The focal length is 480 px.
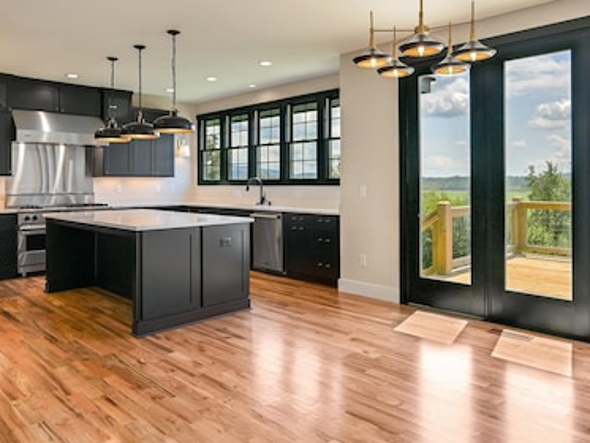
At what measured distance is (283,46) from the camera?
506 cm

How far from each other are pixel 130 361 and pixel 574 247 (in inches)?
137

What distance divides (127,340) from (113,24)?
2801 millimetres

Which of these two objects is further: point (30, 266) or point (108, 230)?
point (30, 266)

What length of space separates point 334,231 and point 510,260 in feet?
6.92

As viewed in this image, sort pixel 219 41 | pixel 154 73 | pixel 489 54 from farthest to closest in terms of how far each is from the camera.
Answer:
pixel 154 73, pixel 219 41, pixel 489 54

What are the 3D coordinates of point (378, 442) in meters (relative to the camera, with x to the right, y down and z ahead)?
(0.41, 1.05, 2.39)

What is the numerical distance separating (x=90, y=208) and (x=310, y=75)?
3830mm

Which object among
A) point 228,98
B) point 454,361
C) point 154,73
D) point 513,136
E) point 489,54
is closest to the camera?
point 489,54

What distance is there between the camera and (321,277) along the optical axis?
5.92 m

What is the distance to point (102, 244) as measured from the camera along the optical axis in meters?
5.71

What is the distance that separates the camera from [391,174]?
197 inches

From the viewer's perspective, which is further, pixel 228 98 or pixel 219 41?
pixel 228 98

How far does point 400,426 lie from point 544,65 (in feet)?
10.3

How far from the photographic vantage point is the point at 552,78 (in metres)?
3.84

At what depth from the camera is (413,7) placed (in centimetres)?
386

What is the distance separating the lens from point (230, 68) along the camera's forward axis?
19.8ft

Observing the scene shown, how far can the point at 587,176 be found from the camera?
3688 mm

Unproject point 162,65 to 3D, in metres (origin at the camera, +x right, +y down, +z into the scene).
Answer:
(-1.66, -1.97, 5.96)

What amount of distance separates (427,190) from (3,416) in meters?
3.77

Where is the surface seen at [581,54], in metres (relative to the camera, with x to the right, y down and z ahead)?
(2.29, -1.33, 3.65)

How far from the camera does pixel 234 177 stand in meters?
8.25

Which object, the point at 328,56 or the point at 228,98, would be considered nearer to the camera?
the point at 328,56
